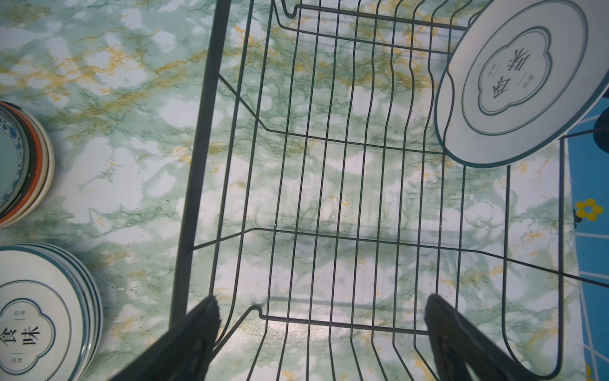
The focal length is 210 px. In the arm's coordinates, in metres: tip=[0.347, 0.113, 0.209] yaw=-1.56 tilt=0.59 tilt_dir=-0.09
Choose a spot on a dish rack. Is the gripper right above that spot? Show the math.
Dish rack: at (324, 254)
Spot straight below the gripper: (307, 246)
Gap right in the picture ≈ 0.023 m
Gap up in the picture ≈ -0.010 m
Picture right, in the arm's axes = (cos(yaw), sin(yaw)) = (cos(-1.56), sin(-1.56)) = (0.011, -1.000)
Picture up, in the arm's axes = (-sin(yaw), cos(yaw)) = (1.000, 0.011)
Move = gap right × picture right + gap up × picture up = 0.023 × (0.011, -1.000) + (-0.010) × (1.000, 0.011) = (-0.010, -0.023) m
New position = tip + move = (0.347, 0.113) + (-0.010, -0.023) = (0.337, 0.090) m
Length of the move = √((-0.010)² + (-0.023)²) = 0.025 m
Lined up (within 0.02 m)? 0.025 ≥ 0.02, so no
